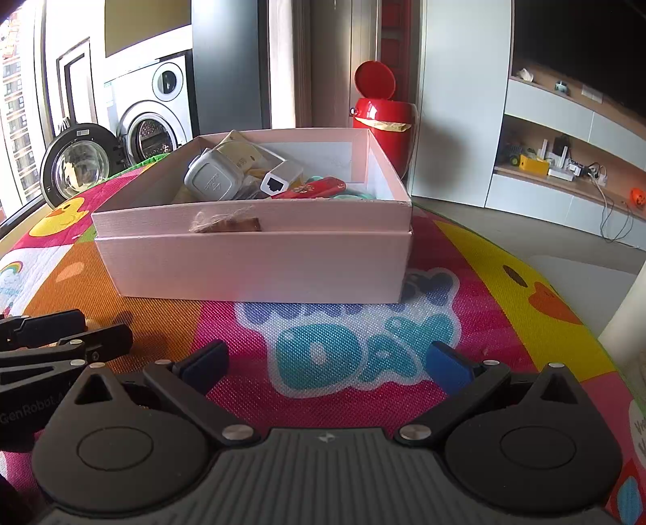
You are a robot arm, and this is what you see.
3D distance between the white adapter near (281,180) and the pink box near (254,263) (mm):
98
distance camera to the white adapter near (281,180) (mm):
235
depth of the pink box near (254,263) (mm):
165
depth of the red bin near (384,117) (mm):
991
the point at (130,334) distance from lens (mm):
144
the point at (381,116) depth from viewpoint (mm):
991
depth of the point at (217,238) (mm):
155
